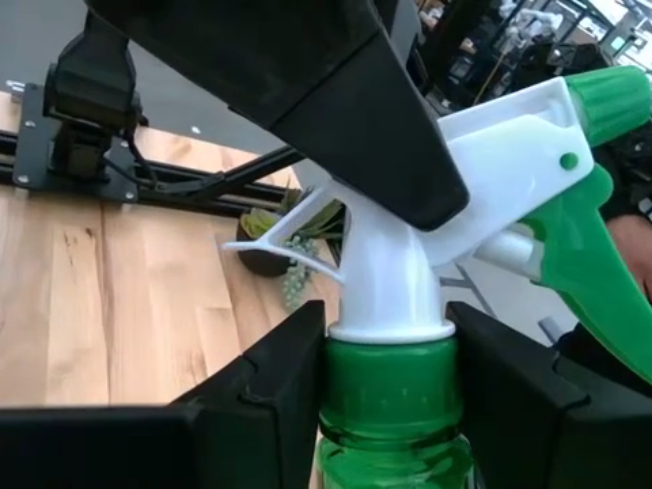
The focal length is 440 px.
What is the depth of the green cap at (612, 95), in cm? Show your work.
Physical size: about 1.5 cm
Opposite edges: (603, 69), (625, 132)
Size in pixels = sqrt((625 - 603)^2 + (132 - 69)^2) = 67 px
Depth = focal length * physical size / size in pixels = 440 * 1.5 / 67 = 9.9 cm
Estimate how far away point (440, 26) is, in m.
0.550
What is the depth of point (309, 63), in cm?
8.4
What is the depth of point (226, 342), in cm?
49.4
